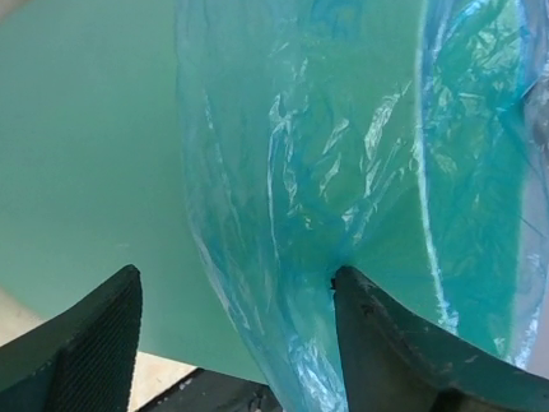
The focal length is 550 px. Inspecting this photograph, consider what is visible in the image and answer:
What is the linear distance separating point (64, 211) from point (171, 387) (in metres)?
0.291

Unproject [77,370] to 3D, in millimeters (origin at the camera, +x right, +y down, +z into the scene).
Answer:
(-32, 27, 88)

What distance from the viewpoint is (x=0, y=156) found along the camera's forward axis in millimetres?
217

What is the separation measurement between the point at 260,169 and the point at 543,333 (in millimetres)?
786

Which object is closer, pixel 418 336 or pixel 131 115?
pixel 418 336

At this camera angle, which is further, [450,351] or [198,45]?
[198,45]

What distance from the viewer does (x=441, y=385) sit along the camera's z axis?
73 mm

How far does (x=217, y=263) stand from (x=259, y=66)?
0.052 m

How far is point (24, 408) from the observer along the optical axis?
0.219ft

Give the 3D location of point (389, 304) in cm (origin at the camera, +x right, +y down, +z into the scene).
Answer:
(2.3, 2.0, 11.5)

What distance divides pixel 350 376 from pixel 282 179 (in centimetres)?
5.0

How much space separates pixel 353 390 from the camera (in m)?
0.123

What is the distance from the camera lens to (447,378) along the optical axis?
0.077m

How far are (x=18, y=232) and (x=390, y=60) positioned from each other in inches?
6.68

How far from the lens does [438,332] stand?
0.327 feet

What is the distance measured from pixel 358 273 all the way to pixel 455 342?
44mm

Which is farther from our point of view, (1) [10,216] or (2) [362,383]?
(1) [10,216]

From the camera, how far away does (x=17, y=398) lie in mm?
65

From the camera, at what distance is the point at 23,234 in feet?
0.737

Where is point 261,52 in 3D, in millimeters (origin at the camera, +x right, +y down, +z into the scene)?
(-3, -38, 138)

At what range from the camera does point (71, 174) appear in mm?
198

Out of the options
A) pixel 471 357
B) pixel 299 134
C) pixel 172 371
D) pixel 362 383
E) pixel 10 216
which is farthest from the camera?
pixel 172 371

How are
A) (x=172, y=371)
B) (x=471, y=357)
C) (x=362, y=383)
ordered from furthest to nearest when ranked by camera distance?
(x=172, y=371) > (x=362, y=383) > (x=471, y=357)
